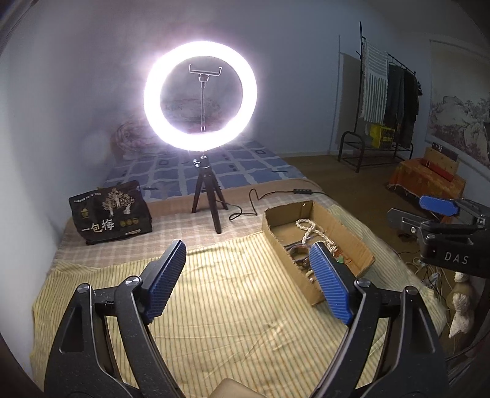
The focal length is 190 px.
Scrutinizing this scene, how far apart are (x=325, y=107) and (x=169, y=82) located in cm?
201.4

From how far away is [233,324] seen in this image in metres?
0.274

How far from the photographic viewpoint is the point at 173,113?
367 millimetres

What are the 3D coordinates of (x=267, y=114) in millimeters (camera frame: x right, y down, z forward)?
(218, -775, 1729)

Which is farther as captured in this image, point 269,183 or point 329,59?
point 329,59

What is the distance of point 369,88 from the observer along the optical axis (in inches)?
56.00

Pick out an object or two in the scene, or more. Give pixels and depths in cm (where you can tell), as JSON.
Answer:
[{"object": "box", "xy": [352, 232]}, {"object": "bare bedspread", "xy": [230, 294], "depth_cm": 33.1}]

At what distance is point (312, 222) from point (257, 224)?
6.15 inches

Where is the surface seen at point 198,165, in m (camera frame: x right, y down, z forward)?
(-0.119, -0.071, 0.459)

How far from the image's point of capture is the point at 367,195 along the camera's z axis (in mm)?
1336

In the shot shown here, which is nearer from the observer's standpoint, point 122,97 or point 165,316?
point 165,316

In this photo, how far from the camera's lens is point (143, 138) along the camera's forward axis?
1.003 m

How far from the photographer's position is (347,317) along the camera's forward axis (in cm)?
6.0

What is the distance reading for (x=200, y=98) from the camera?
377 mm

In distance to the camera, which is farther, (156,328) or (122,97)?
(122,97)

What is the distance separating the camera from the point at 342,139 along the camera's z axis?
6.038ft

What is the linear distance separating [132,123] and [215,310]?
3.591 ft

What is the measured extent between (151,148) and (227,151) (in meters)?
0.486
